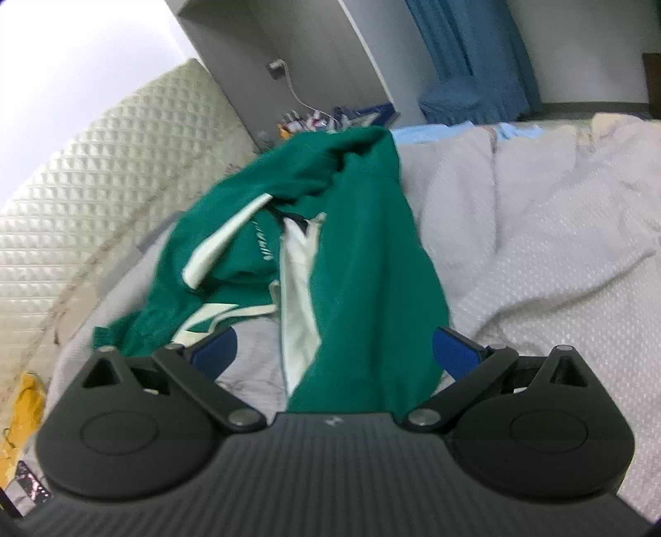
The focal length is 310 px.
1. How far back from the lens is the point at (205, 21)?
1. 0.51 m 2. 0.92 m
2
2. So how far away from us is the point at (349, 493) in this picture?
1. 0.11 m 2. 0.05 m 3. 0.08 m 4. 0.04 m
4
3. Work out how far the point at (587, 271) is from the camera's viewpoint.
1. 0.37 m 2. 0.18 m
2
